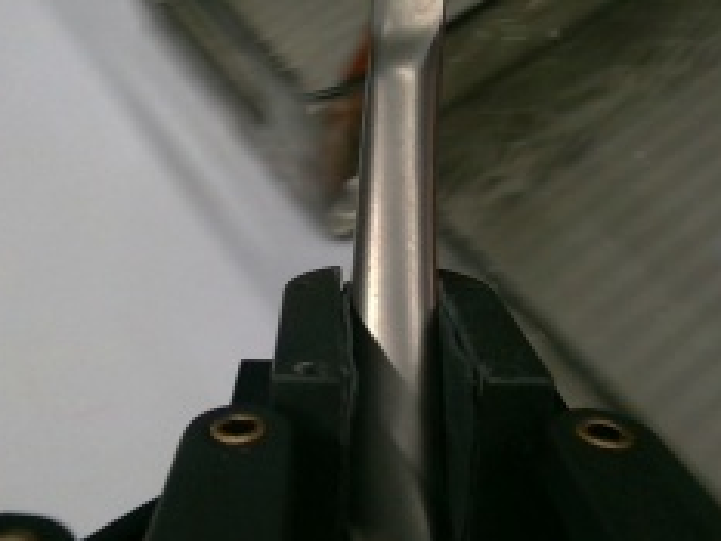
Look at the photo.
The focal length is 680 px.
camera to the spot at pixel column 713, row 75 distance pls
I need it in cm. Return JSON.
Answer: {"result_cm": 26.3}
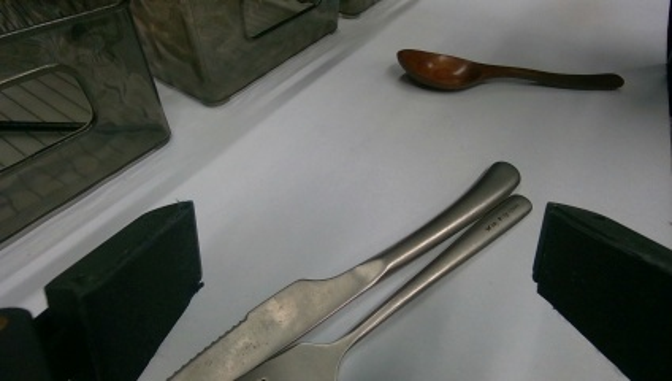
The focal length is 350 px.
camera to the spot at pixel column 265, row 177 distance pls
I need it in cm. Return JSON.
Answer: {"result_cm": 18.8}
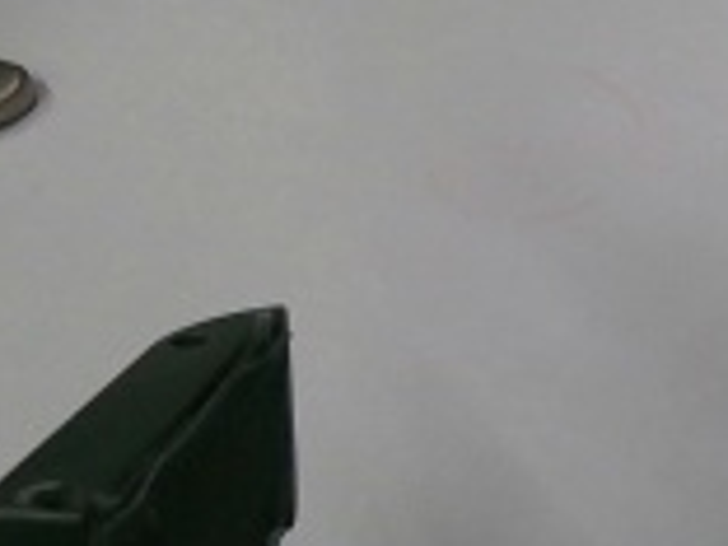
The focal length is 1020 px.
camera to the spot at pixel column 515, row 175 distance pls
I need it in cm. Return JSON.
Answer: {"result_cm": 17.6}
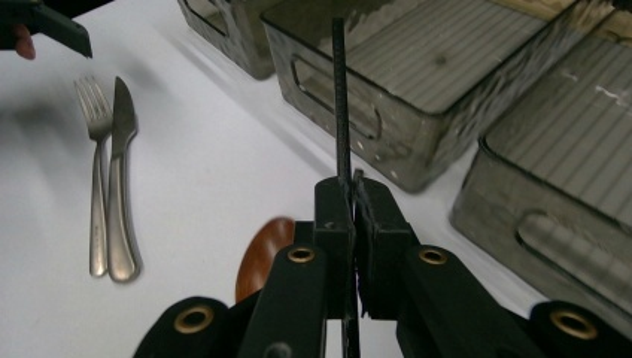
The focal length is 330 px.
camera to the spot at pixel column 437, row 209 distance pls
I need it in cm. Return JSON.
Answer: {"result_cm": 21.1}
